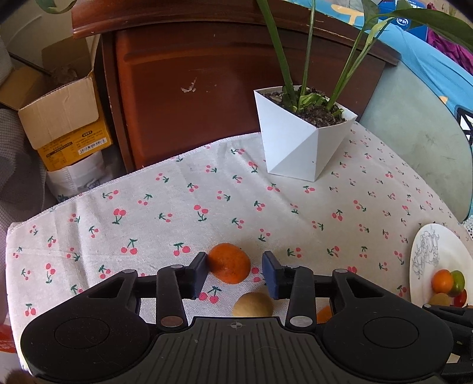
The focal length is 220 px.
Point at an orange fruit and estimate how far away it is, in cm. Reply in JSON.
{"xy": [229, 263], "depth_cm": 13.7}
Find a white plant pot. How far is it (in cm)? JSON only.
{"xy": [299, 149], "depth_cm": 19.9}
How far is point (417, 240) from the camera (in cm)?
19.1
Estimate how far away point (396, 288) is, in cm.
17.1
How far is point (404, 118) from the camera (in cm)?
32.1
